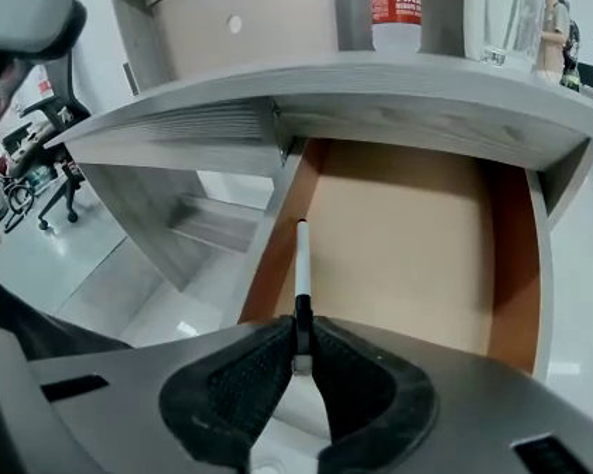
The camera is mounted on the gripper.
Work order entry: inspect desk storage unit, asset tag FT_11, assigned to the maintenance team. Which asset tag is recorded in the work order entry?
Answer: FT_11
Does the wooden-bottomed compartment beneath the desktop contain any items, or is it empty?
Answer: It appears empty
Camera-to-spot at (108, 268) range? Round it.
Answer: I'd say 65 cm.
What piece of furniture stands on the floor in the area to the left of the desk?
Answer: A black office chair
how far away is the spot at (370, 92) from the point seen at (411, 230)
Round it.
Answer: My estimate is 13 cm.
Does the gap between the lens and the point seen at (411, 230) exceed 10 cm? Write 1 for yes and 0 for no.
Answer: 1
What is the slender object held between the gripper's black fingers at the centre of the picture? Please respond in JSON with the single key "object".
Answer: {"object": "pen"}
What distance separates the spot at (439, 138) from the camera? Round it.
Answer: The spot at (439, 138) sits about 11 cm away.
